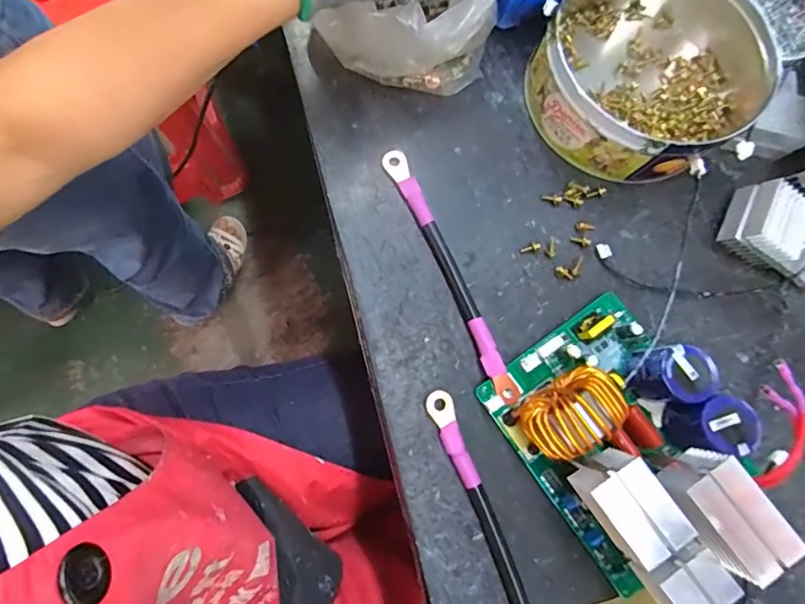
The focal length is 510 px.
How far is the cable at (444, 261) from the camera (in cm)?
36.1
